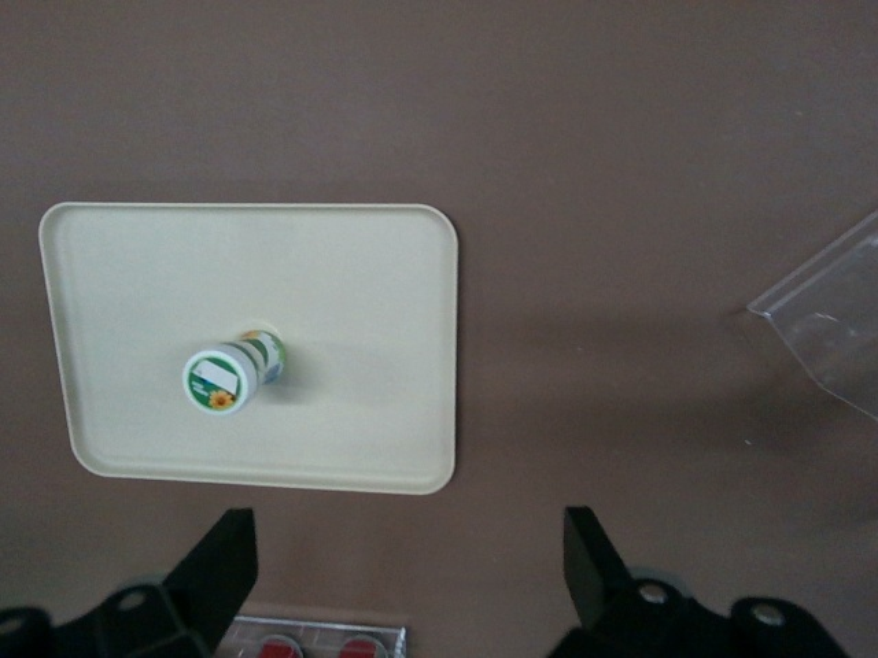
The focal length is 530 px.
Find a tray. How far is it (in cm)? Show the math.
Location: (372, 300)
Endpoints: (54, 347), (455, 349)
Apparent size = √((455 − 54)² + (349 − 347)²) = 401 px
True size ≈ 38.3 cm
Depth = focal length × true size / apparent size = 530 × 38.3 / 401 = 50.6 cm
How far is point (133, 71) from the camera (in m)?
0.449
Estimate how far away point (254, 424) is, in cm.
51.0
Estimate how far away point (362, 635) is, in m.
0.546
